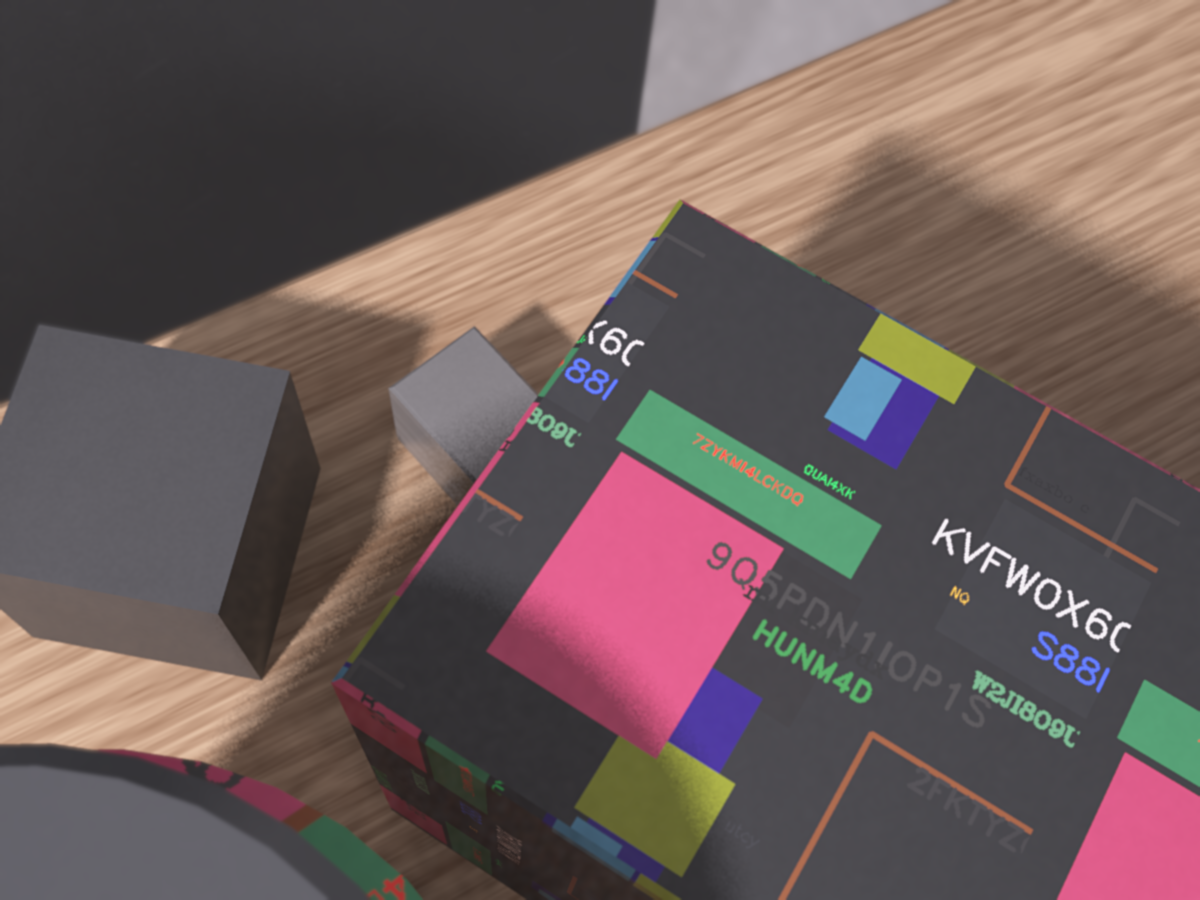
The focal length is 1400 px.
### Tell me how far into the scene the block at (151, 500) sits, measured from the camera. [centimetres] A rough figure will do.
I'd estimate 19 centimetres.

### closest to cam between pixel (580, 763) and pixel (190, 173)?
Should be pixel (580, 763).

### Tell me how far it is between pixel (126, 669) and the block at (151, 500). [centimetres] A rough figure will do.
Straight line: 4 centimetres.

